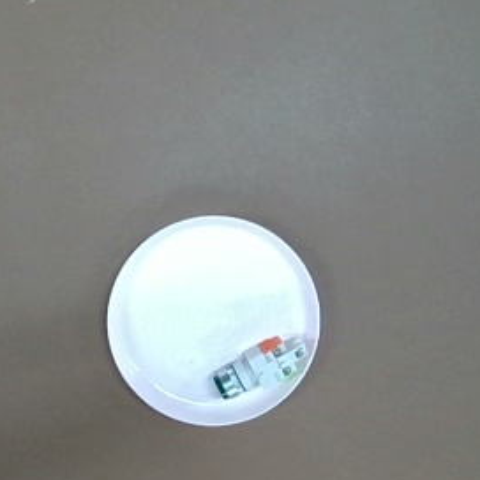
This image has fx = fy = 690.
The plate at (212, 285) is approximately 0.184 meters in width.
